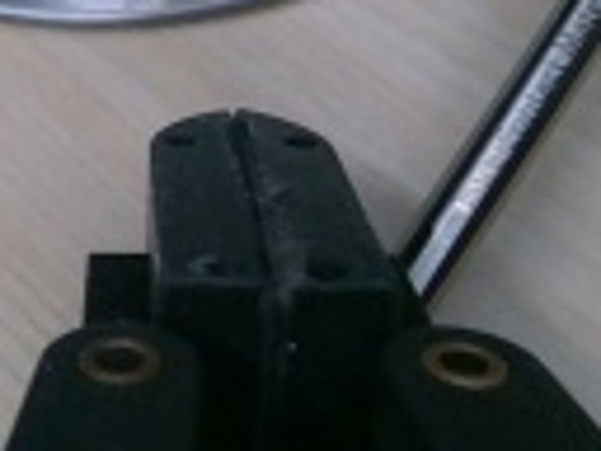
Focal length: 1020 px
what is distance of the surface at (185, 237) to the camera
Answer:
~8.1 cm
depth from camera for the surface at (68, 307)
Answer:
~11.9 cm
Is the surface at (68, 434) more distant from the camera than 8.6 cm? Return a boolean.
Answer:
false
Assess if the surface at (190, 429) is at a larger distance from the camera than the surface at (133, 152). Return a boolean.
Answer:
false
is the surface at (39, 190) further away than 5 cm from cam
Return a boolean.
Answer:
true
